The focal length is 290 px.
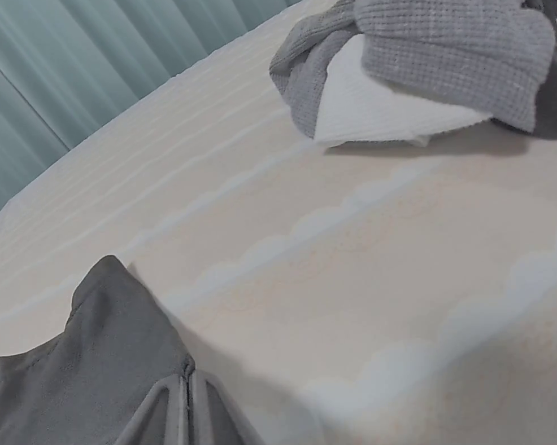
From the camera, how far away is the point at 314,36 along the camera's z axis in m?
0.218

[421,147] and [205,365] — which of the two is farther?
[421,147]

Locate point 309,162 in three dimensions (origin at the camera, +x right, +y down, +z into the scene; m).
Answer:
(0.021, -0.038, 0.190)

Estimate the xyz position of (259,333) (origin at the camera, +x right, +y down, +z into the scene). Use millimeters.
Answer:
(-6, 45, 117)

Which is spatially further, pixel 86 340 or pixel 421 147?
pixel 421 147

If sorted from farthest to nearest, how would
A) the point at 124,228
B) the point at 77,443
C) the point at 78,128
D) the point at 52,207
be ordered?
the point at 78,128 → the point at 52,207 → the point at 124,228 → the point at 77,443

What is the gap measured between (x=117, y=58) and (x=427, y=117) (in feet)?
4.296

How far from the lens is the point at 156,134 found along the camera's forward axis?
407 mm

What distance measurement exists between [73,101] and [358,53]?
135.5cm

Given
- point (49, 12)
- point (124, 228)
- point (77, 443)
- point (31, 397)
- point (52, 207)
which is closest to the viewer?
point (77, 443)

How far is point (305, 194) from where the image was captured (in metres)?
0.169

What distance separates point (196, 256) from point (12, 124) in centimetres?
152.4

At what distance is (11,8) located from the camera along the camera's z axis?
2.300ft

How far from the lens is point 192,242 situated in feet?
0.580

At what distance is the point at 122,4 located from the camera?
2.947ft

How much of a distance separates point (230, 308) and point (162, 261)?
0.069 m

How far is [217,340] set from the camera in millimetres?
120

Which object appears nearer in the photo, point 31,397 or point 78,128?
point 31,397

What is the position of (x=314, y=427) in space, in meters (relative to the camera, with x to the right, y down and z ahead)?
(0.016, 0.065, 0.085)

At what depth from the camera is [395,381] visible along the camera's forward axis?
8.8 centimetres

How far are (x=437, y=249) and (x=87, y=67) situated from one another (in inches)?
54.70

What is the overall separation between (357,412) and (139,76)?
1.361m

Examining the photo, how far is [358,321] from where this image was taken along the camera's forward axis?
0.107 meters
